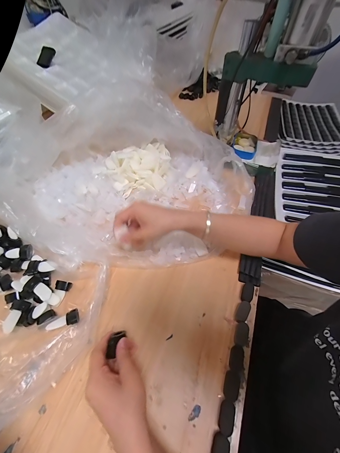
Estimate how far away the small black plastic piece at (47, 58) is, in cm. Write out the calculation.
Edges: (50, 47), (42, 67)
Actual size ≈ 7.9 cm
Apparent size = sqrt((50 - 42)^2 + (67 - 47)^2) = 22 px
Focal length ≈ 190 px
Depth = focal length * actual size / apparent size = 190 * 7.9 / 22 = 68.2 cm
